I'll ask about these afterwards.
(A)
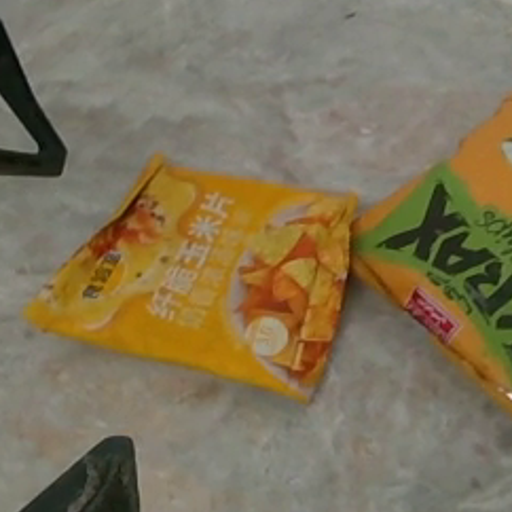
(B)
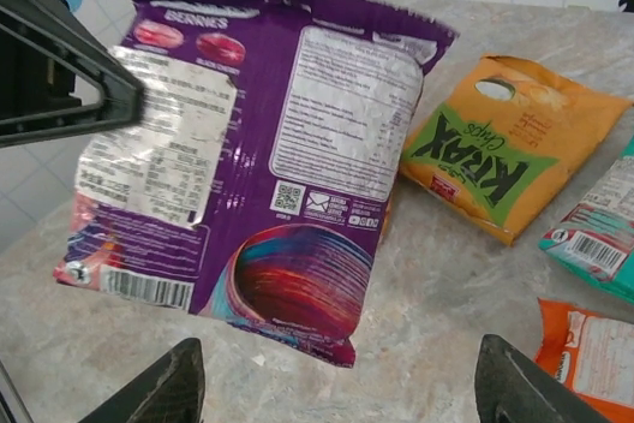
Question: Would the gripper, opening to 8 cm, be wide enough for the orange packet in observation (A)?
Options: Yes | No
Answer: No

